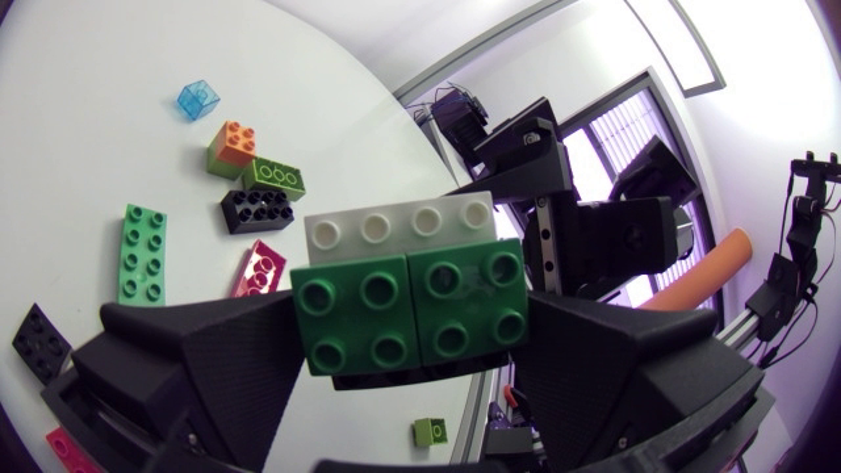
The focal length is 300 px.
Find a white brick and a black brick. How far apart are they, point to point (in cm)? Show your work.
White brick: at (400, 226), depth ≈ 9.1 cm
Black brick: at (256, 208), depth ≈ 23.1 cm
Offset in the image plane ≈ 12.5 cm
Depth offset = 23.1 − 9.1 = 14.0 cm
Straight-line distance = √(offset in the image plane² + depth offset²) = √(12.5² + 14.0²) = 18.8 cm
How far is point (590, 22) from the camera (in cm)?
167.9
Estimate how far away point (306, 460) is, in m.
0.150
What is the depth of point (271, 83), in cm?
37.7
